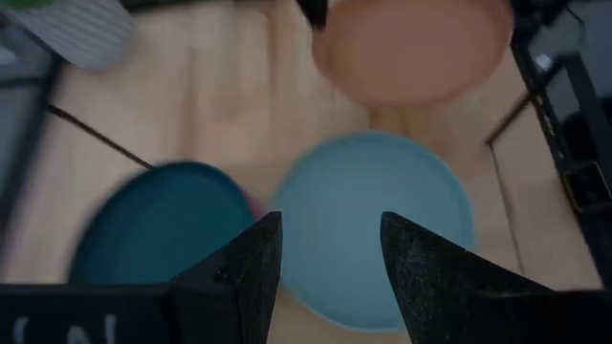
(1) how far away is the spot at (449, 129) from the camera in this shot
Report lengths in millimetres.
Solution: 383
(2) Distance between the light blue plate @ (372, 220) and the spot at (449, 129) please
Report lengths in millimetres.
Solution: 165
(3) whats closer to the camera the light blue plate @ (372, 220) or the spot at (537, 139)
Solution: light blue plate @ (372, 220)
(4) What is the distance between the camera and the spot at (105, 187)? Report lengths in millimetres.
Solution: 423
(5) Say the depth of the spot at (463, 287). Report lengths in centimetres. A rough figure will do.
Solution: 6
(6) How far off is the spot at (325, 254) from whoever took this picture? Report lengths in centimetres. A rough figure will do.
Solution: 31
